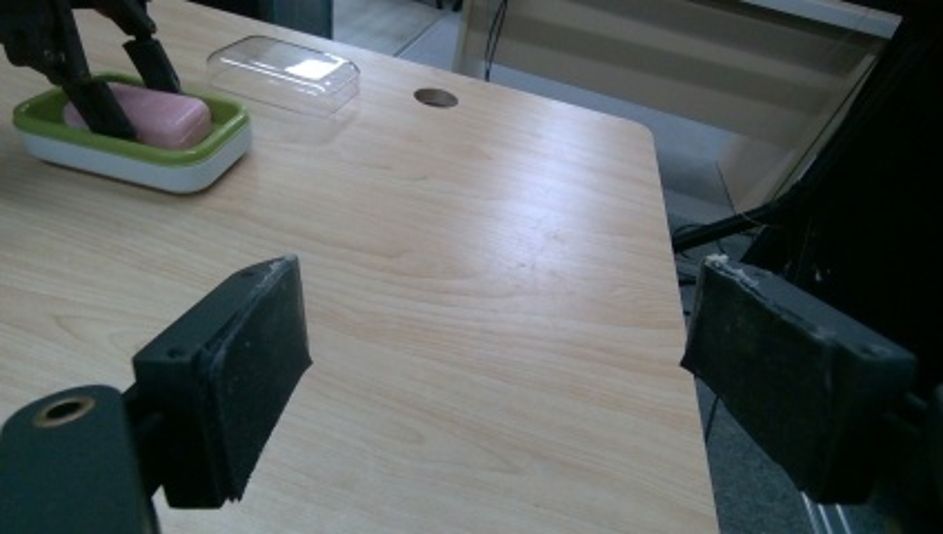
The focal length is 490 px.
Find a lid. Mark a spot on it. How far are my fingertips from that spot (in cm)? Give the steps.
Where the fingertips would meet: at (508, 294), depth: about 11.2 cm
Lid: at (283, 72), depth: about 44.9 cm
Forward = object depth - fingertip depth = 44.9 - 11.2 = 33.7 cm
Right of the fingertips: about -18.3 cm
Down from the fingertips: about -18.8 cm
Distance = sqrt(forward^2 + right^2 + down^2) = sqrt(33.7^2 + (-18.3)^2 + (-18.8)^2) = 42.7 cm
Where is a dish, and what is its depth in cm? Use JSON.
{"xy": [143, 156], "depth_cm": 31.1}
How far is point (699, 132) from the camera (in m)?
2.122
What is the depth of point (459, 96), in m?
0.540
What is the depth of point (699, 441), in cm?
25.8
